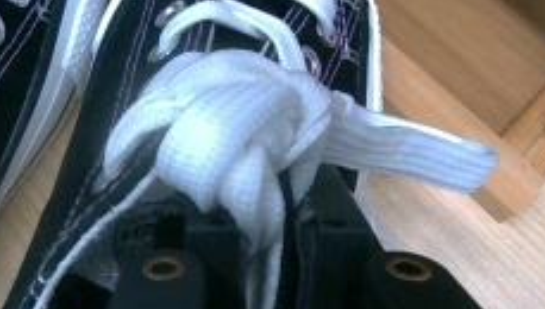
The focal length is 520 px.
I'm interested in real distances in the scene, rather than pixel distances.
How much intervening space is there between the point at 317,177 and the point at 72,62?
0.095m

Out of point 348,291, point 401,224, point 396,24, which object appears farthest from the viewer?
point 396,24

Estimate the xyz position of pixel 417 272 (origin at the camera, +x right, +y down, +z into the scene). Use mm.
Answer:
(20, 17, 76)

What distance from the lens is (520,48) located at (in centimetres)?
22.3

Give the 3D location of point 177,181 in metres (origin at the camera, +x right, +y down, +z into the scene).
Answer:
(-0.016, 0.005, 0.085)

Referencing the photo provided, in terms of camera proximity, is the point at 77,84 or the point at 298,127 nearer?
the point at 298,127

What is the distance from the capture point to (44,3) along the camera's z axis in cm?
14.6

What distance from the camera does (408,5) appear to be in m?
0.220

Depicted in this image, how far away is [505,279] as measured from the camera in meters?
0.188

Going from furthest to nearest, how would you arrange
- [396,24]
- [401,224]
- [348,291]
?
[396,24] → [401,224] → [348,291]

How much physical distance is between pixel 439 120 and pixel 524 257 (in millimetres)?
56

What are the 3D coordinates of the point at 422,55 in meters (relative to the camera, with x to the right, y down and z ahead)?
(0.057, -0.038, 0.211)

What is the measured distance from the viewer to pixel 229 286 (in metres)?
0.080

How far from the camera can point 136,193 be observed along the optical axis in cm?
8.8

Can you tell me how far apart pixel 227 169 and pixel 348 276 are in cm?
2.5

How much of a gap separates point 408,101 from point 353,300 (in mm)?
130

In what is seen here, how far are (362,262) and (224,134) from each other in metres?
0.029

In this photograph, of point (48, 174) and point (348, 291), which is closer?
point (348, 291)

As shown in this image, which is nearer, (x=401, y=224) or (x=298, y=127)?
(x=298, y=127)

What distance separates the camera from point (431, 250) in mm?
186

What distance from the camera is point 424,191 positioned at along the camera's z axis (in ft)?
0.638

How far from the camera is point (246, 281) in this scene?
8.5cm

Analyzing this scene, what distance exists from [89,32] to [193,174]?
101 millimetres
